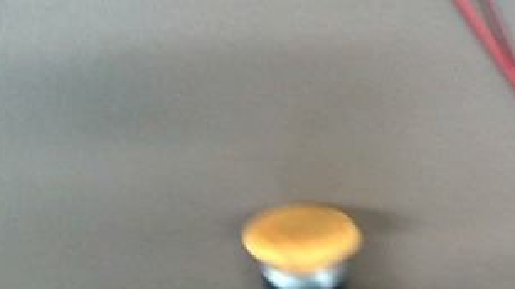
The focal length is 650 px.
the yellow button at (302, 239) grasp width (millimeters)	40
